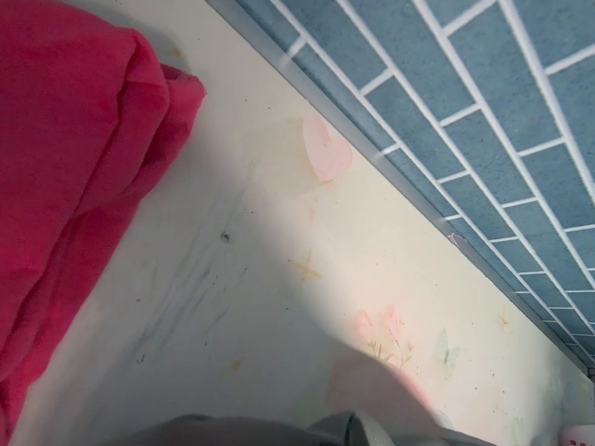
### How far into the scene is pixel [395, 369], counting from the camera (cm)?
about 26.1 centimeters

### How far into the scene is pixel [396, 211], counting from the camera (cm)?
about 29.8 centimeters

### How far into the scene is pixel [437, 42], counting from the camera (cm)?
about 21.7 centimeters

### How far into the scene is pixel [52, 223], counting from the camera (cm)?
about 13.9 centimeters

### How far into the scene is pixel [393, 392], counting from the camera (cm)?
about 25.4 centimeters

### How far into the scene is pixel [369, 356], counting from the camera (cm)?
about 24.8 centimeters

